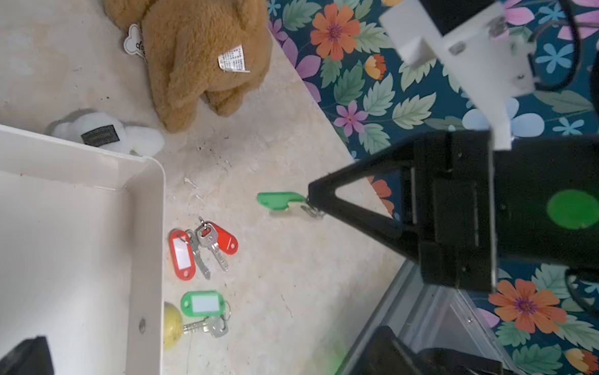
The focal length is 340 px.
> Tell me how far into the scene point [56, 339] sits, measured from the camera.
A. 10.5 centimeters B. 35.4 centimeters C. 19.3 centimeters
C.
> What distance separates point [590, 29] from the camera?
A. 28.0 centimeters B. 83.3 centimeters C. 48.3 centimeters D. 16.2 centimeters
C.
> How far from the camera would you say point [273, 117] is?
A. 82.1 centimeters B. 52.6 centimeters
B.
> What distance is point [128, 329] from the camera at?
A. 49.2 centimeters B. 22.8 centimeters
B.
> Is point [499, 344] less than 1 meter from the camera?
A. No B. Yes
B.
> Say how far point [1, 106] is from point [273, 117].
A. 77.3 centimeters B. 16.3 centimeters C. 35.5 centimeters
C.
